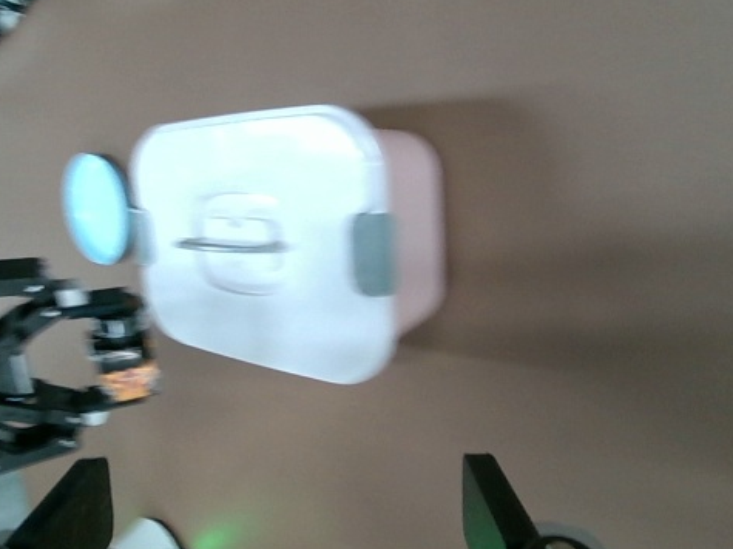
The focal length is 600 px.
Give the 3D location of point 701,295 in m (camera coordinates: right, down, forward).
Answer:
(0.257, 0.016, 0.477)

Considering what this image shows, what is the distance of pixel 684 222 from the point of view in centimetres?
47.4

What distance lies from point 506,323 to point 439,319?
73mm

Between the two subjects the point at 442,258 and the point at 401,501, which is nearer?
the point at 442,258

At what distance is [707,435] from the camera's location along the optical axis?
0.496 m

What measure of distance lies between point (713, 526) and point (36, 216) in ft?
3.831

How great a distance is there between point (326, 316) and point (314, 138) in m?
0.150

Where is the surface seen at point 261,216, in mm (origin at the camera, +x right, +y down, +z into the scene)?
(-95, -52, 534)

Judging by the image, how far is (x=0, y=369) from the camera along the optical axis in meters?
0.346

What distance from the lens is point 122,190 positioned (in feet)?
2.989

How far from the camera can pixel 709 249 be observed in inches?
18.41

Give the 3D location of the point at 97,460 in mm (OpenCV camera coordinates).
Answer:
(-66, 45, 143)

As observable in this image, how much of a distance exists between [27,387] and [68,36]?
80.6 cm

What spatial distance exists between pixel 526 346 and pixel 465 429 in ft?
0.394

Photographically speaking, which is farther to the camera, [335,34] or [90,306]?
[335,34]

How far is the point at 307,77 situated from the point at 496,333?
34.5 centimetres

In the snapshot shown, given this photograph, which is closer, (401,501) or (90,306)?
(90,306)

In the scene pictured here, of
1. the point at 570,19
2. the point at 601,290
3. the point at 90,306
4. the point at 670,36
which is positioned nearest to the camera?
the point at 90,306

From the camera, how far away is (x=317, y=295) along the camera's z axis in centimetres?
51.2

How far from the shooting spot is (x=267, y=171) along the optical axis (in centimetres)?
51.7

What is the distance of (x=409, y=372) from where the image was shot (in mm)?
658

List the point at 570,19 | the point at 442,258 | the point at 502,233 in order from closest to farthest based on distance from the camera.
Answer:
the point at 570,19 < the point at 502,233 < the point at 442,258

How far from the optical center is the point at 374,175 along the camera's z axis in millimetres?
455
